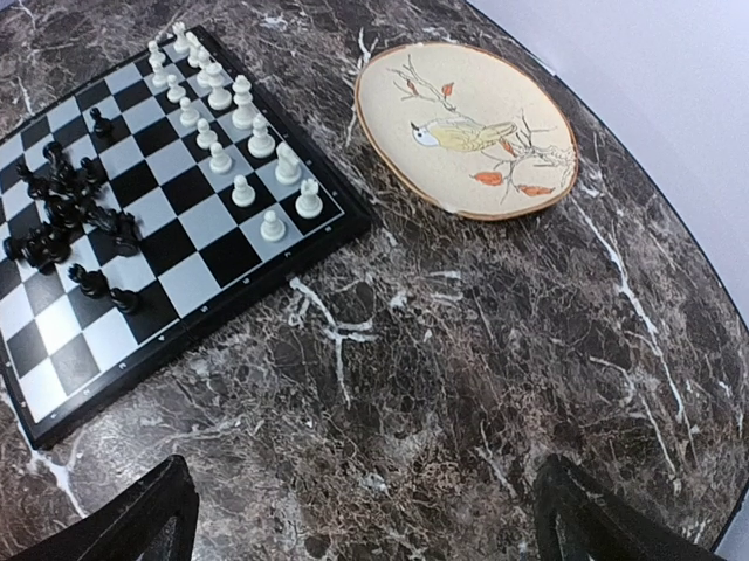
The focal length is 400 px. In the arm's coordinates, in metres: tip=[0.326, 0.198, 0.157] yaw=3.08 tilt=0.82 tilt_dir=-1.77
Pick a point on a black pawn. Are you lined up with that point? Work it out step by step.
Black pawn: pixel (125, 300)
Going straight down, the gripper lands at: (329, 452)
Offset right in the image ≈ -0.130 m
Offset up in the image ≈ 0.082 m
Image right, in the arm's axes = (cos(yaw), sin(yaw)) = (cos(3.08), sin(3.08)) = (-0.998, 0.062)
Image up, in the arm's axes = (-sin(yaw), cos(yaw)) = (-0.062, -0.998)
Move = offset right · image right + offset up · image up = -0.130 · (-0.998, 0.062) + 0.082 · (-0.062, -0.998) = (0.125, -0.090) m
Goal = tip + move = (0.326, 0.198) + (0.125, -0.090) = (0.451, 0.108) m
Distance to move = √(0.125² + (-0.090)²) = 0.154 m
Lined up (within 0.02 m)? 0.154 ≥ 0.02, so no
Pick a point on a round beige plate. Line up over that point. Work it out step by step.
Round beige plate: pixel (466, 129)
Going straight down, the gripper lands at: (329, 452)
Offset right in the image ≈ 0.108 m
Offset up in the image ≈ 0.250 m
Image right, in the arm's axes = (cos(yaw), sin(yaw)) = (cos(3.08), sin(3.08)) = (-0.998, 0.062)
Image up, in the arm's axes = (-sin(yaw), cos(yaw)) = (-0.062, -0.998)
Move = offset right · image right + offset up · image up = 0.108 · (-0.998, 0.062) + 0.250 · (-0.062, -0.998) = (-0.123, -0.243) m
Goal = tip + move = (0.326, 0.198) + (-0.123, -0.243) = (0.203, -0.045) m
Distance to move = √((-0.123)² + (-0.243)²) = 0.272 m
Lined up before the move (within 0.02 m)? 0.272 ≥ 0.02, so no
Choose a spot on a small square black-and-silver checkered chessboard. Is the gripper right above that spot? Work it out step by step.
Small square black-and-silver checkered chessboard: pixel (74, 353)
Going straight down, the gripper lands at: (329, 452)
Offset right in the image ≈ -0.169 m
Offset up in the image ≈ 0.048 m
Image right, in the arm's axes = (cos(yaw), sin(yaw)) = (cos(3.08), sin(3.08)) = (-0.998, 0.062)
Image up, in the arm's axes = (-sin(yaw), cos(yaw)) = (-0.062, -0.998)
Move = offset right · image right + offset up · image up = -0.169 · (-0.998, 0.062) + 0.048 · (-0.062, -0.998) = (0.166, -0.058) m
Goal = tip + move = (0.326, 0.198) + (0.166, -0.058) = (0.492, 0.140) m
Distance to move = √(0.166² + (-0.058)²) = 0.176 m
Lined up (within 0.02 m)? 0.176 ≥ 0.02, so no
